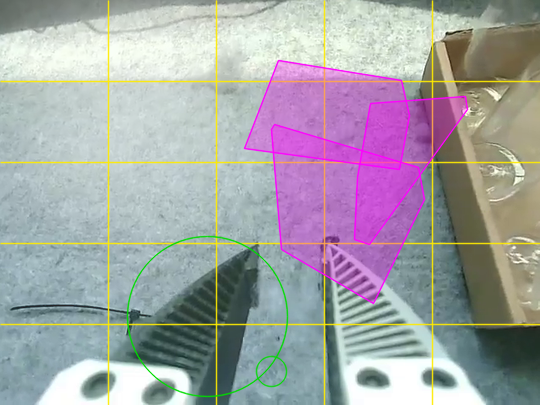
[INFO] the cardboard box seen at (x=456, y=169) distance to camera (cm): 20
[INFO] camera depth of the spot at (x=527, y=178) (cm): 22
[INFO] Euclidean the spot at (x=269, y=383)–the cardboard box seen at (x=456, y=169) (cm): 15
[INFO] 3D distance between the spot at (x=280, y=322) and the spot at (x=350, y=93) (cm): 15
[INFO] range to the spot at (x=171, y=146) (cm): 25
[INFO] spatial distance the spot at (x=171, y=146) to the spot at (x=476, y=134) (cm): 19
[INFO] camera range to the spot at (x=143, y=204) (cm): 24
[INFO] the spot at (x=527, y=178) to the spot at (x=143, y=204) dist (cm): 23
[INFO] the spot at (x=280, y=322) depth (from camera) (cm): 21
